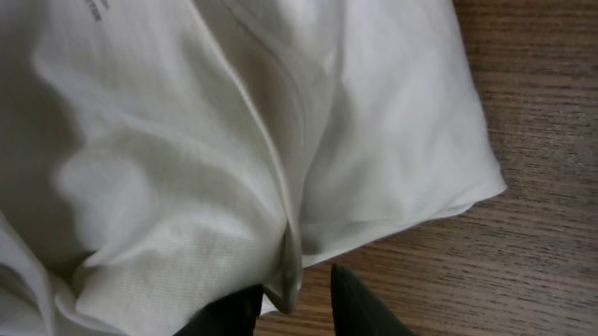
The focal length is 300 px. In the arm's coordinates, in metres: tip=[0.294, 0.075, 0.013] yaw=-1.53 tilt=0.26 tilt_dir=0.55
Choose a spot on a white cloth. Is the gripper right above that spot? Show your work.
White cloth: at (239, 134)
Spot straight below the gripper: (297, 271)
Gap right in the image ≈ -0.018 m
Gap up in the image ≈ 0.044 m
Image right, in the arm's axes = (cos(yaw), sin(yaw)) = (cos(-1.53), sin(-1.53)) = (0.041, -0.999)
Image up, in the arm's axes = (-sin(yaw), cos(yaw)) = (0.999, 0.041)
Move = gap right × image right + gap up × image up = -0.018 × (0.041, -0.999) + 0.044 × (0.999, 0.041) = (0.043, 0.020) m
Target = tip + move = (0.294, 0.075) + (0.043, 0.020) = (0.337, 0.095) m
Length of the move = √(0.043² + 0.020²) = 0.047 m
Lined up (within 0.02 m)? 0.047 ≥ 0.02, so no
